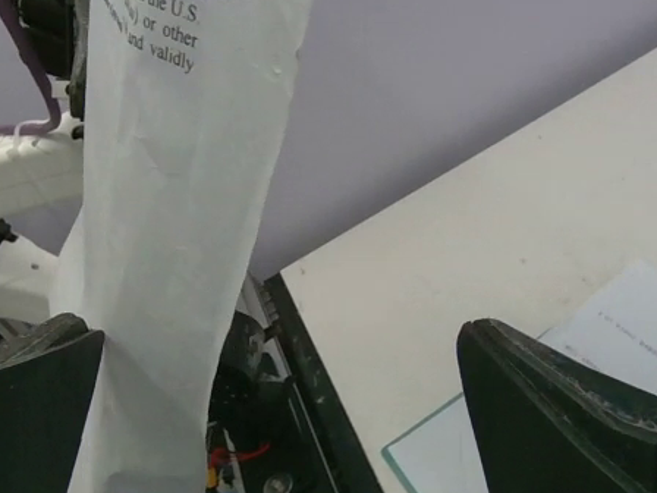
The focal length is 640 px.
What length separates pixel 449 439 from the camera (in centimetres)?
56.8

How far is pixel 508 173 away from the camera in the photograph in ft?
2.699

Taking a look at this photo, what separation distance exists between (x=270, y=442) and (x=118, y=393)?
52.7 centimetres

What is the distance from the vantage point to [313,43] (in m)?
0.783

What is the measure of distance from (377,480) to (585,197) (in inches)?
15.54

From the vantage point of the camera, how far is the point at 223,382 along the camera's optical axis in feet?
1.879

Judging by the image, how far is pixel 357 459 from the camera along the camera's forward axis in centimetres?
59.4

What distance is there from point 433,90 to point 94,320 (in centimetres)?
78.7

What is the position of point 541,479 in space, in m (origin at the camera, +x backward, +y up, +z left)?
(-0.105, -0.038, -0.035)

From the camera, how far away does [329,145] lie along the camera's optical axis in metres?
0.855

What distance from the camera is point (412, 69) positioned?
84.2 cm

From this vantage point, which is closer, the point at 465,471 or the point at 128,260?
the point at 128,260

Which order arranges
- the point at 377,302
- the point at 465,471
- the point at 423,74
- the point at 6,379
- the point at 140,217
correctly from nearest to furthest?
the point at 6,379
the point at 140,217
the point at 465,471
the point at 377,302
the point at 423,74

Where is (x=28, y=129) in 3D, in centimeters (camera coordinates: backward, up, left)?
(-44.8, 8.5, 21.8)

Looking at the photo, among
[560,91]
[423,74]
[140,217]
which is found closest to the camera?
[140,217]

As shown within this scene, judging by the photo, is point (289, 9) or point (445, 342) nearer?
point (289, 9)

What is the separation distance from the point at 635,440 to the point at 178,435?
0.310 ft

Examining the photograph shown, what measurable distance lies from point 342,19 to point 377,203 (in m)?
0.261

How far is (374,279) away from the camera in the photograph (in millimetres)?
782

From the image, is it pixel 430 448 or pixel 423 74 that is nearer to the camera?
pixel 430 448

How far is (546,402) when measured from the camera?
10.3 cm

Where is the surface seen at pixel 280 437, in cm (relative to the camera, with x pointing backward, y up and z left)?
(-63.9, -19.3, 4.9)

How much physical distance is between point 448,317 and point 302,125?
0.319 m
